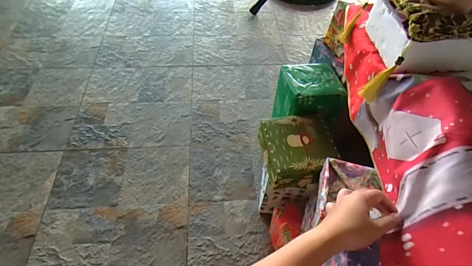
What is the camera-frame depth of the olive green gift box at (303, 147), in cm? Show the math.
Edge pixels: (261, 151), (338, 151)
True size parallel to the image plane: about 17.5 cm
Size in pixels = 338 - 261 = 77 px
Focal length: about 290 px
Distance from the camera = focal length * true size / size in pixels = 290 * 17.5 / 77 = 65.9 cm
